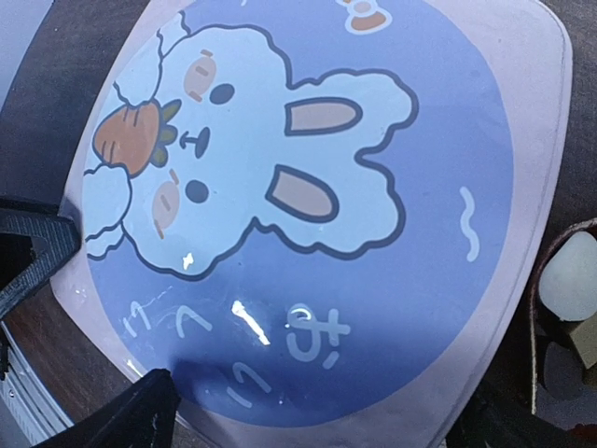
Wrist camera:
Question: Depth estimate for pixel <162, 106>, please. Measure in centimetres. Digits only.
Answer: 11.1

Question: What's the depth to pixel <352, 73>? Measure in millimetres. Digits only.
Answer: 89

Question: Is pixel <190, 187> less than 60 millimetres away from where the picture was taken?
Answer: No.

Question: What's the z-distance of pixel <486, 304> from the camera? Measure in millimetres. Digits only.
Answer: 73

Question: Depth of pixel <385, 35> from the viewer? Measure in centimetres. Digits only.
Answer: 8.7

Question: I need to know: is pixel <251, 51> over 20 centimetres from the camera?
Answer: No.

